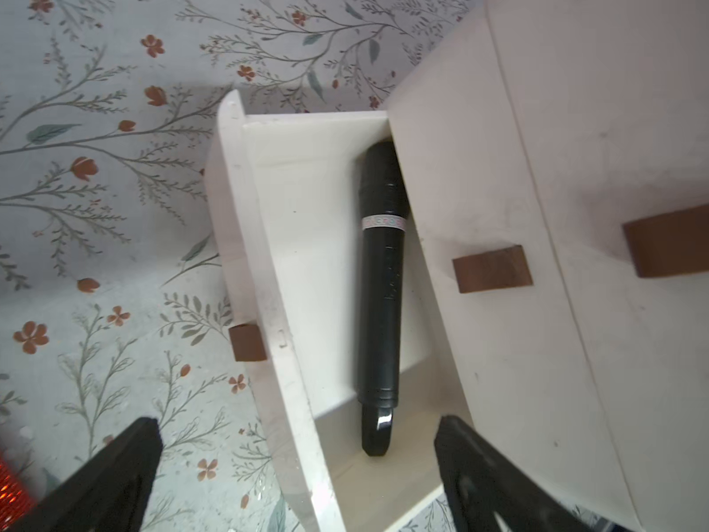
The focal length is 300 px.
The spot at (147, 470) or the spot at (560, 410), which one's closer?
Should be the spot at (147, 470).
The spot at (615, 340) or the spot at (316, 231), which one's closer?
Should be the spot at (615, 340).
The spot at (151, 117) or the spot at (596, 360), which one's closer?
Should be the spot at (596, 360).
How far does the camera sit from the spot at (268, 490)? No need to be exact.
Roughly 209 mm from the viewpoint.
